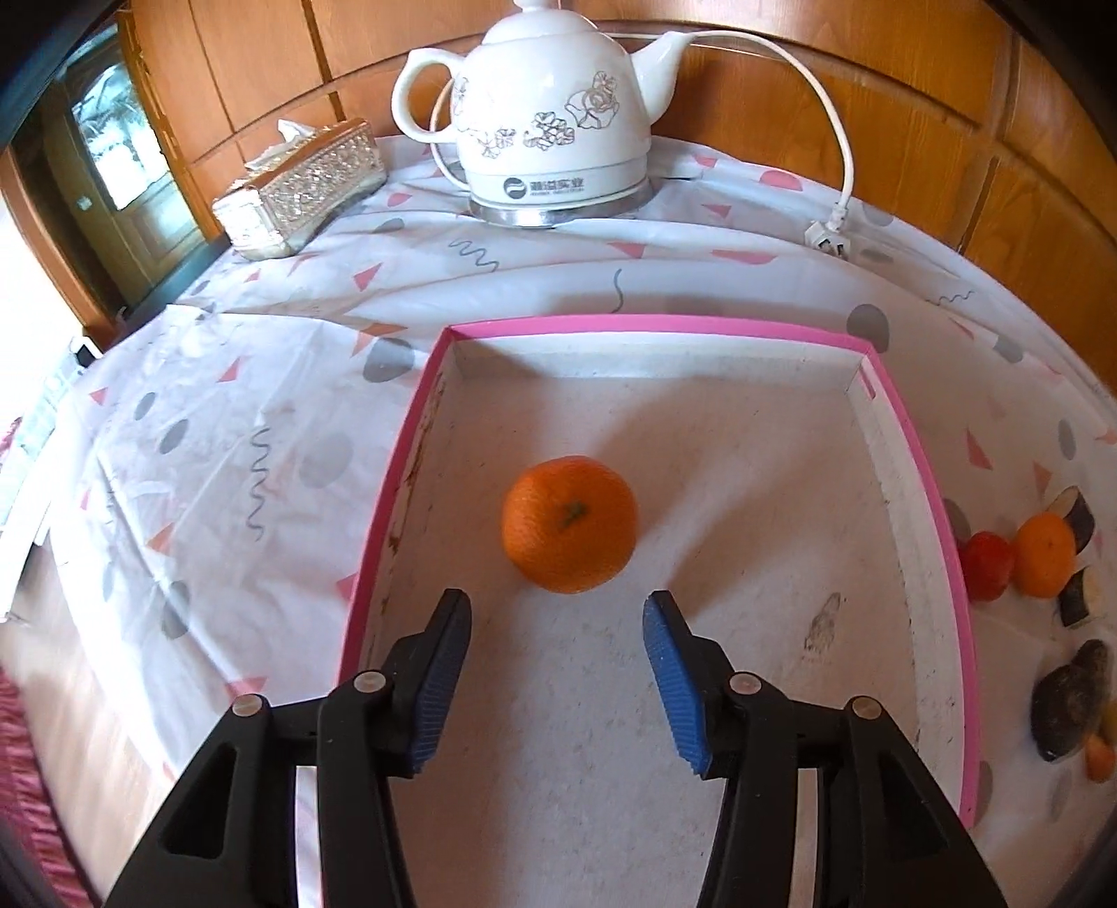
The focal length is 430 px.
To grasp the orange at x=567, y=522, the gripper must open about 1.4 in.
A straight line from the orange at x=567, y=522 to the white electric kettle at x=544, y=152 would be 9.6 in long.
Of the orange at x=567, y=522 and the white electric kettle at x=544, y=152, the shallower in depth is the orange.
